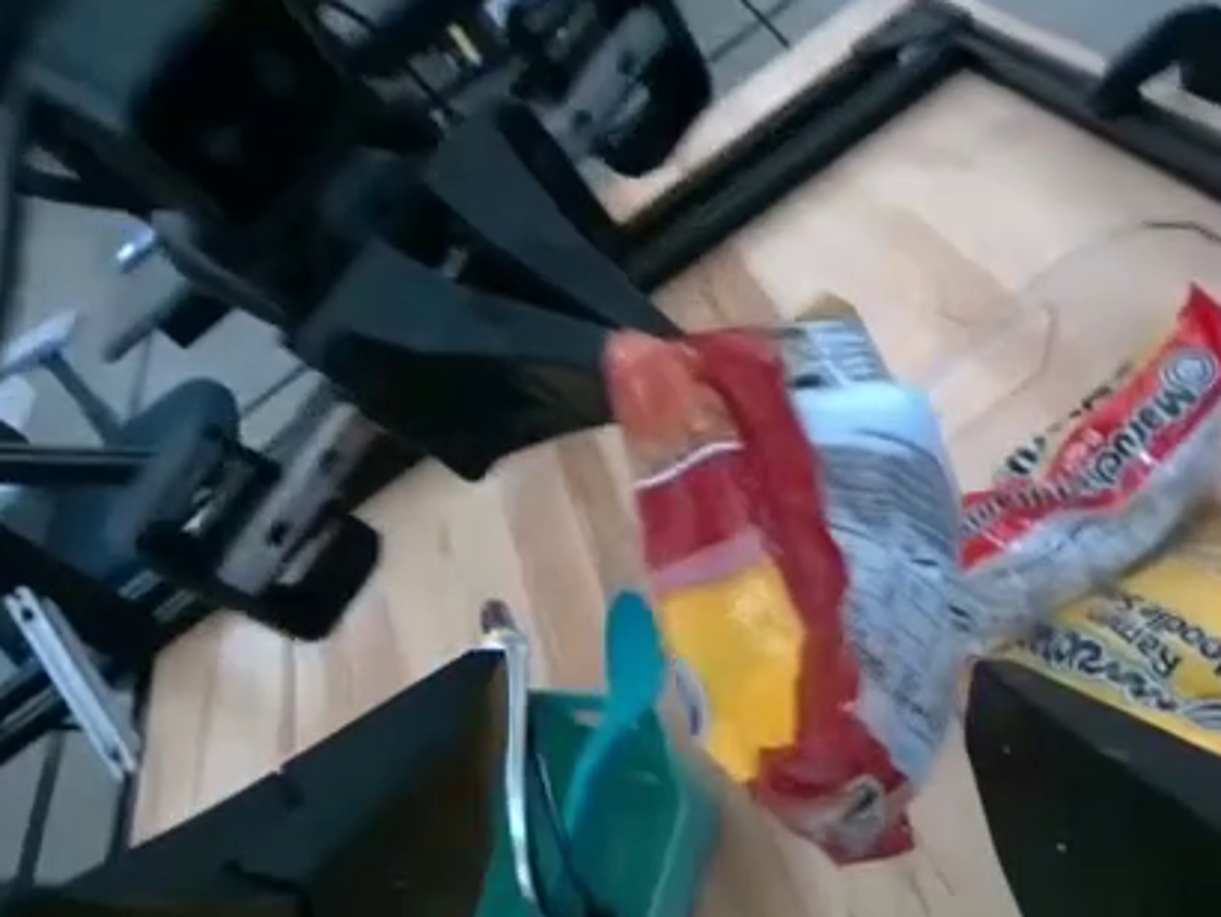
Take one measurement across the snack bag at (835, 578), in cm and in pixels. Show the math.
Actual span ≈ 4.8 cm
Edge pixels: (660, 615), (954, 553)
Span in the image = √((954 - 660)² + (615 - 553)²) = 300 px
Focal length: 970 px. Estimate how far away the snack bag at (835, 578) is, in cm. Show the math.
Depth = focal length × actual span / span in the image = 970 × 4.8 / 300 = 15.5 cm
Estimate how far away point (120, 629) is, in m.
0.720
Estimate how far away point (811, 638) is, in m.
0.140
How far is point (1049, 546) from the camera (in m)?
0.301
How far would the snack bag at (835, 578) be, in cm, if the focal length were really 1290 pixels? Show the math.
Depth = focal length × actual span / span in the image = 1290 × 4.8 / 300 = 20.6 cm
